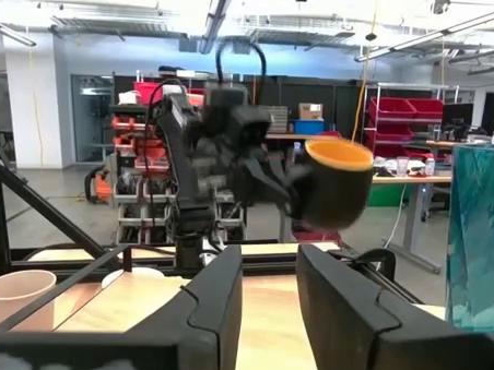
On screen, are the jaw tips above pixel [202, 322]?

yes

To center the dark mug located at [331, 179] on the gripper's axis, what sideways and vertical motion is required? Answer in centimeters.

right 9.9 cm / down 6.6 cm

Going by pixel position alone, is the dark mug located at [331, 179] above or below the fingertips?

above

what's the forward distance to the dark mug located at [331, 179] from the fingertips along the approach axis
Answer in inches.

11.3 in

